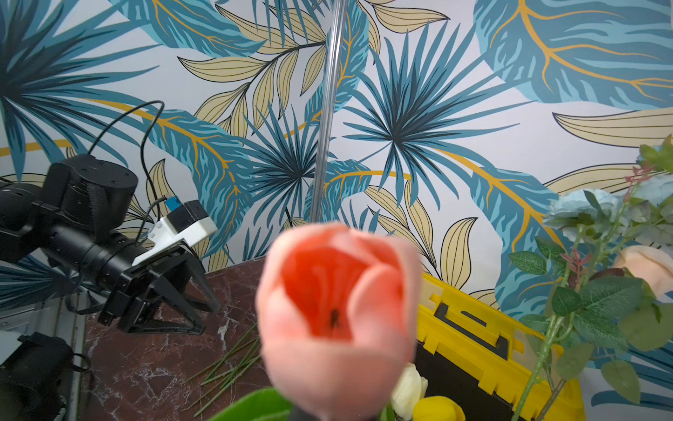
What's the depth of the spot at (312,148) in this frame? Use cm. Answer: about 93.2 cm
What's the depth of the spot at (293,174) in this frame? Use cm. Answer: about 91.8 cm
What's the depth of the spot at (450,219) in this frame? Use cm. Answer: about 62.7 cm
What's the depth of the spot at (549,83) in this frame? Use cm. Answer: about 45.7 cm
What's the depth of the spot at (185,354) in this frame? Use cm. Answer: about 52.7 cm
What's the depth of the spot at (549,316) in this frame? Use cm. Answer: about 29.2 cm
